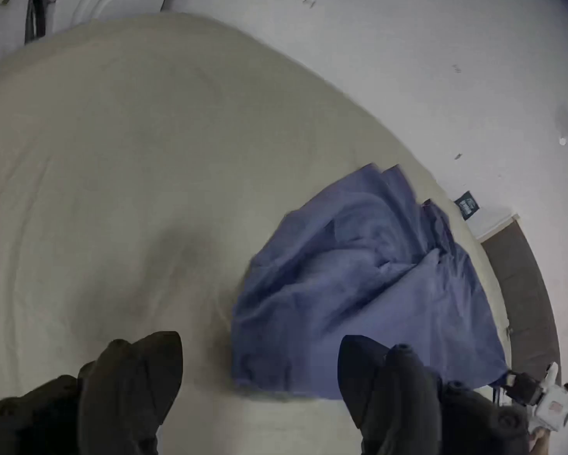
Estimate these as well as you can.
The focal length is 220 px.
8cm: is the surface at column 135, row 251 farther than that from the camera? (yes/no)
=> yes
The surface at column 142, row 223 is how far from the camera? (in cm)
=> Estimated at 14cm.
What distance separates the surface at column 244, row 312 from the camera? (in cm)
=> Somewhere near 14cm.
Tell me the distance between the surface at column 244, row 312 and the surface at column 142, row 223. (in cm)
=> My estimate is 10cm.
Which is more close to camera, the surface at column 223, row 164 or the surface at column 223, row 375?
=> Should be the surface at column 223, row 375.
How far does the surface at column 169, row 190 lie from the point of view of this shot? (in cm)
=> I'd say 16cm.
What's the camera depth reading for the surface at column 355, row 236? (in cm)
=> Somewhere near 24cm.
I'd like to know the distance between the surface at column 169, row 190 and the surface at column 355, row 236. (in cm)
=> I'd say 19cm.
